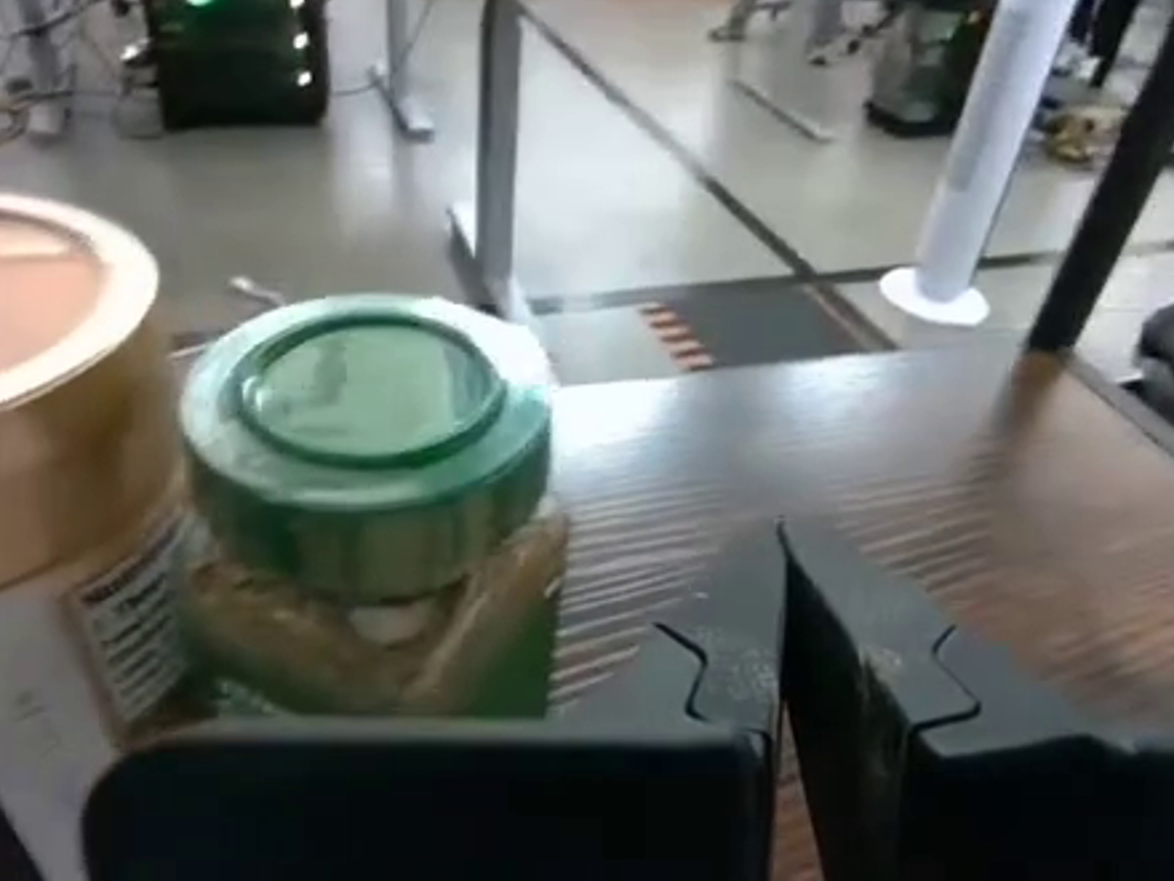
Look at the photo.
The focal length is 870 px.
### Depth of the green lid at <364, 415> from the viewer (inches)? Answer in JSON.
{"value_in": 4}

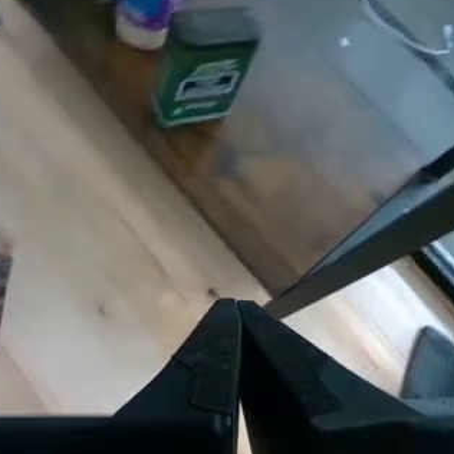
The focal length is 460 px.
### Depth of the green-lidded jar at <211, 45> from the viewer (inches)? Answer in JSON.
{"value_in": 12}

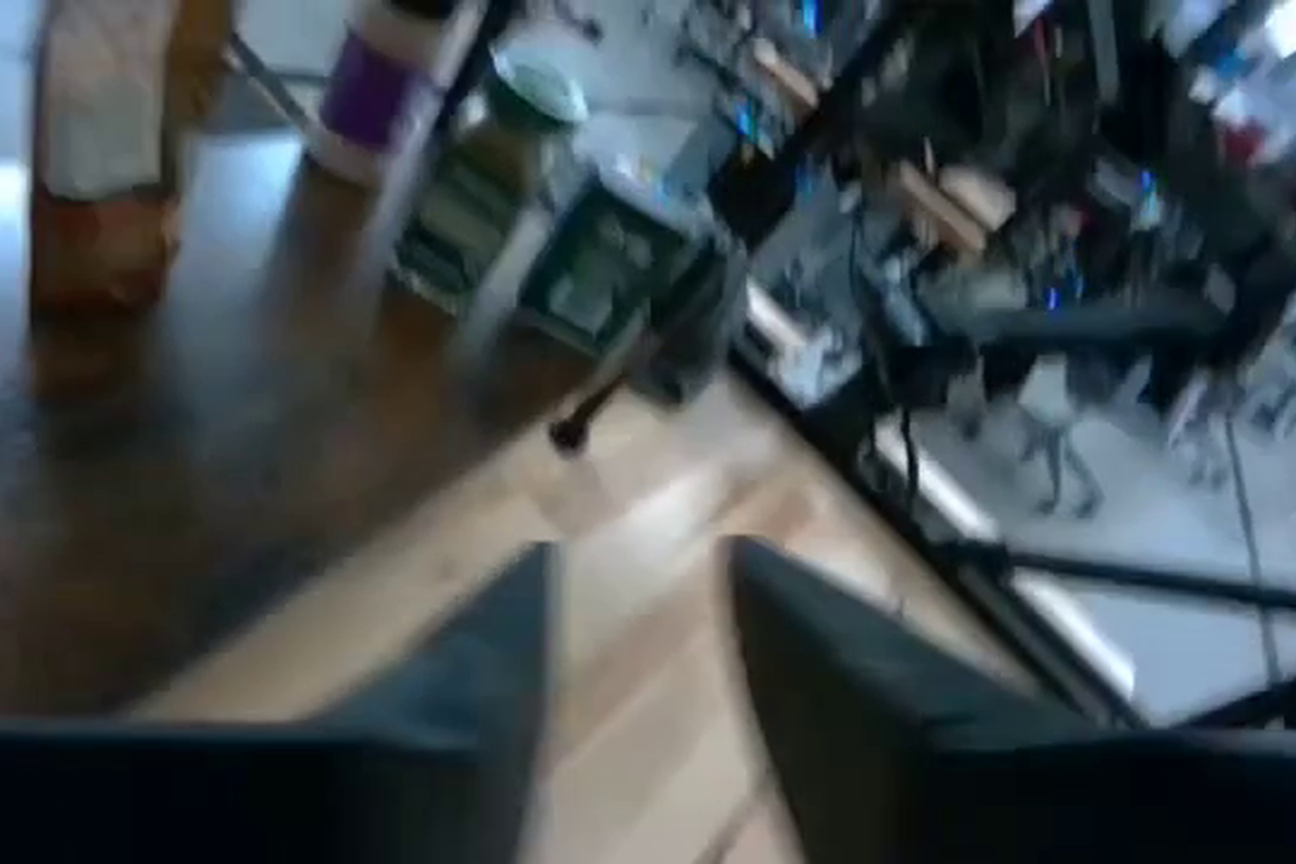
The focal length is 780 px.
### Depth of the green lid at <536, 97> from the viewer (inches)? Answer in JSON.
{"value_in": 14}

